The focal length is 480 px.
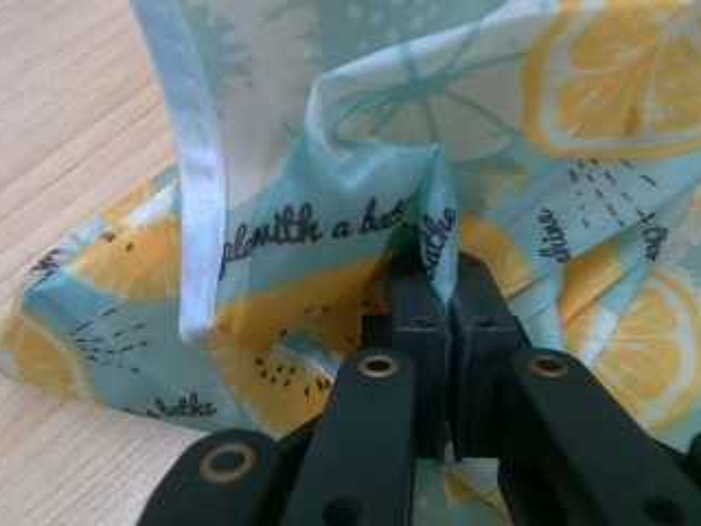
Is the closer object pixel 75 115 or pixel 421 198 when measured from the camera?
pixel 421 198

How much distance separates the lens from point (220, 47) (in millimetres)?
69

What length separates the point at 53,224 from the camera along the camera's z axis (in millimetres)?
154

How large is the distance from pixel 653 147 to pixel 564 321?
0.153 ft

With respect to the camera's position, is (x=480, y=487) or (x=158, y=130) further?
(x=158, y=130)

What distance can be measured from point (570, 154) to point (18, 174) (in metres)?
0.17

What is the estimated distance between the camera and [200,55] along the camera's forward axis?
0.227 feet

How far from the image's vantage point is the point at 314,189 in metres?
0.08

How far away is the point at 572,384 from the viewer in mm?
65

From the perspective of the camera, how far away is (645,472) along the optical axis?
0.05m

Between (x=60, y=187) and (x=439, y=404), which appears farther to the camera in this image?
(x=60, y=187)

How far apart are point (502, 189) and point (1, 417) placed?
0.14 metres

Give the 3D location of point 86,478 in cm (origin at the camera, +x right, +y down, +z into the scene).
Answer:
(-6.5, 5.4, 12.2)

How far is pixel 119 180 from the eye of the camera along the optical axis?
0.16 m

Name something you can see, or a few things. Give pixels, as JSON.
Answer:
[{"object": "cloth", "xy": [621, 99]}]

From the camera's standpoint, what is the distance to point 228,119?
0.07m

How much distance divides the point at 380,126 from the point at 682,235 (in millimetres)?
103

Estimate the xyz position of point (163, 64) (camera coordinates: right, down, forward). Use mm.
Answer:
(-27, -29, 71)
